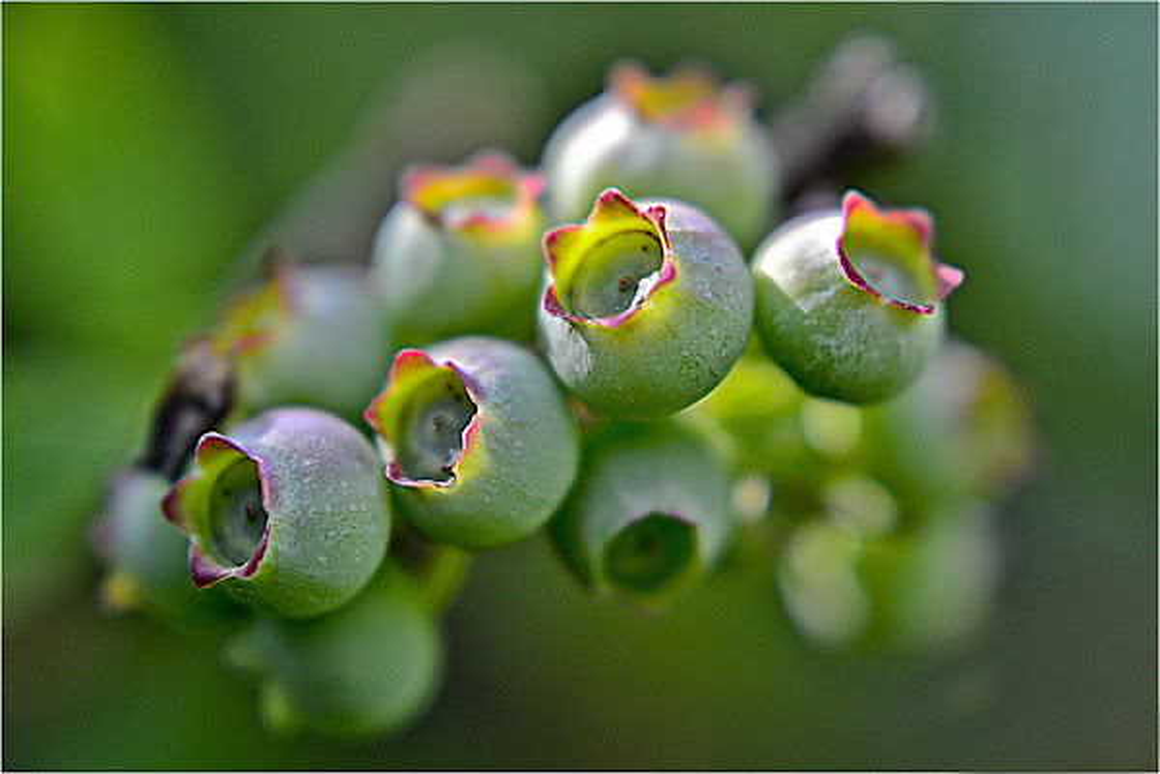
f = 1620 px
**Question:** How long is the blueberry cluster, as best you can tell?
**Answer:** 0.037 metres

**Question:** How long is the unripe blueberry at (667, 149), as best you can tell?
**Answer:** 0.011 metres

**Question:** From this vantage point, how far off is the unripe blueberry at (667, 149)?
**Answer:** 0.075 metres

